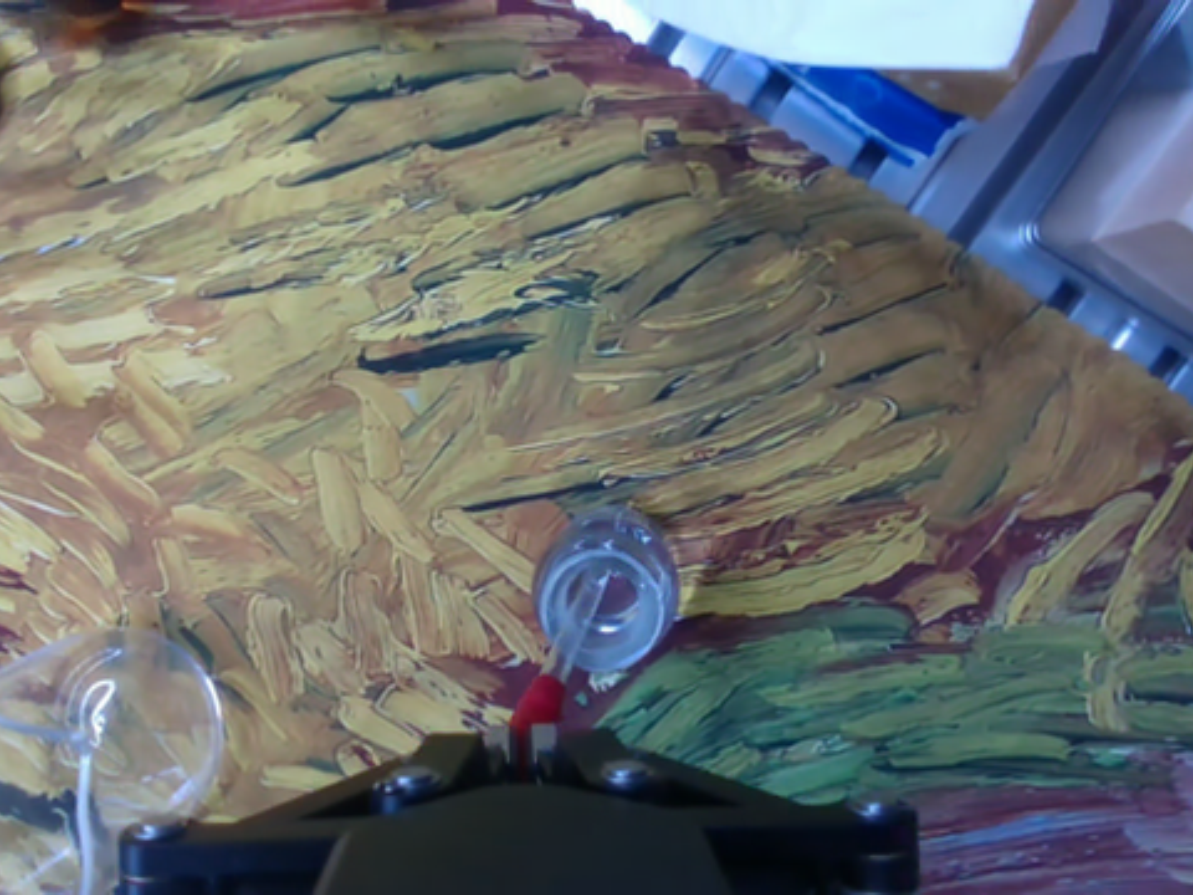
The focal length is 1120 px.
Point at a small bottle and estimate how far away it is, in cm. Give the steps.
Position in the image: (607, 587)
Edges: (538, 602), (677, 577)
Size in pixels = √((677 − 538)² + (602 − 577)²) = 141 px
True size ≈ 4.2 cm
Distance from the camera = focal length × true size / size in pixels = 1120 × 4.2 / 141 = 33.4 cm
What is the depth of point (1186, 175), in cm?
31.1
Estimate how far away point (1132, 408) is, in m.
0.373
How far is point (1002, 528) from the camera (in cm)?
38.0
